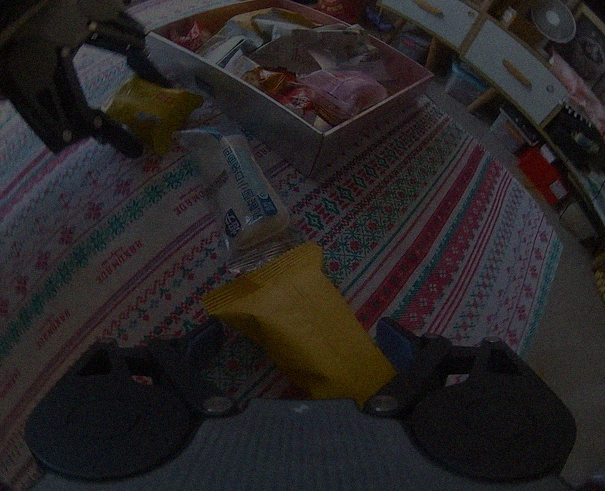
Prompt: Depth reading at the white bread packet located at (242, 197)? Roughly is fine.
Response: 16 cm.

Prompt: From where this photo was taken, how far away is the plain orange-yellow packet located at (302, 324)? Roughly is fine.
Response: 12 cm.

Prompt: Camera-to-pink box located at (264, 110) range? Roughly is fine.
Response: 18 cm.

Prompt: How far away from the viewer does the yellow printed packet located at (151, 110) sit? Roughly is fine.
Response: 17 cm.

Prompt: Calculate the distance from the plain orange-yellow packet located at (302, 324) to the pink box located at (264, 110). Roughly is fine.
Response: 15 cm.

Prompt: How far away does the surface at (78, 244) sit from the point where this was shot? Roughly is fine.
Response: 15 cm.

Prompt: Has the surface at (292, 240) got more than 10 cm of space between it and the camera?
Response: Yep.

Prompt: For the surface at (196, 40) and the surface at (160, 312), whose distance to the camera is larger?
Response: The surface at (196, 40).

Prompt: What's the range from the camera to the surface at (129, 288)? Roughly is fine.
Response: 15 cm.

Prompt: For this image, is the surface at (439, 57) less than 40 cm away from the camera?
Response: Nope.

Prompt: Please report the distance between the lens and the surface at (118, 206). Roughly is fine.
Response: 17 cm.

